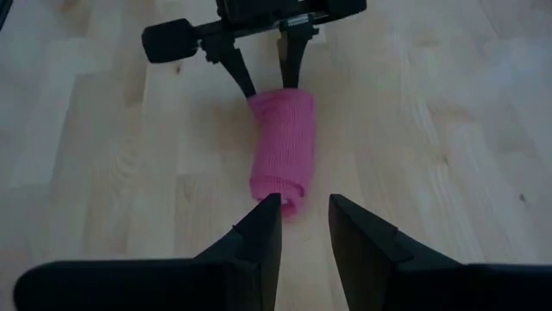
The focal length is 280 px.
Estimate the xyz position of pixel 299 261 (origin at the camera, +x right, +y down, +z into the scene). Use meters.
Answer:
(0.018, 0.088, 0.235)

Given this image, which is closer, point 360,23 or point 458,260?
point 458,260

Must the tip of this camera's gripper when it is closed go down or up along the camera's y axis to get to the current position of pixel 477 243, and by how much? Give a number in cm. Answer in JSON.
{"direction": "down", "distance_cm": 5.4}

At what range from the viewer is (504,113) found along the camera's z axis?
0.921 ft

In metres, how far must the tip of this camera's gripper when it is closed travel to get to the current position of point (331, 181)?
0.157

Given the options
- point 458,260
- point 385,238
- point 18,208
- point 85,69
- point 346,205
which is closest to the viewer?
point 385,238

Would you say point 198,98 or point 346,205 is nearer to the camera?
point 346,205

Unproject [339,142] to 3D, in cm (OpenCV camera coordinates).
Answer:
(6.0, -1.4, 27.8)

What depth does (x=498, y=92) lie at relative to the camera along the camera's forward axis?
291 millimetres

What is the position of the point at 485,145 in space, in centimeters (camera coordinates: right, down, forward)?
(20.1, -1.1, 26.8)

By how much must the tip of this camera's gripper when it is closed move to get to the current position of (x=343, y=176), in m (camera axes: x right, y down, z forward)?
(0.051, 0.000, 0.154)

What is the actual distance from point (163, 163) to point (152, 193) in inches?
1.24

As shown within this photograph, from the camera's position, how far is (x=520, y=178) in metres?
0.253

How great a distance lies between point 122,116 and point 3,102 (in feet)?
0.496

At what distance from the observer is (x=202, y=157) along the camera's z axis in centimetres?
27.9

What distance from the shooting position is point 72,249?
249 mm

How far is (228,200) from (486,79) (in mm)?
300

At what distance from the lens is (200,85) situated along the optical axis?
0.316m

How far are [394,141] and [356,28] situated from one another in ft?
0.507

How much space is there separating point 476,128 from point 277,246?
0.282m

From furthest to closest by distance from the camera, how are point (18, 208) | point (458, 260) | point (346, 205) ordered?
1. point (18, 208)
2. point (458, 260)
3. point (346, 205)

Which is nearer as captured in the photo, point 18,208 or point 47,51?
point 18,208

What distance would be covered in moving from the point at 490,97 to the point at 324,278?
9.96 inches

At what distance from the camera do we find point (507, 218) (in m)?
0.239

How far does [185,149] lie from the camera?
283 mm

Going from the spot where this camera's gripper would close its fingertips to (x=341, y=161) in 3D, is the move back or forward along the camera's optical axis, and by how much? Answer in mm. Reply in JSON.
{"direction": "forward", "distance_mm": 160}

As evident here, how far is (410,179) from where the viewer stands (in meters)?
0.259
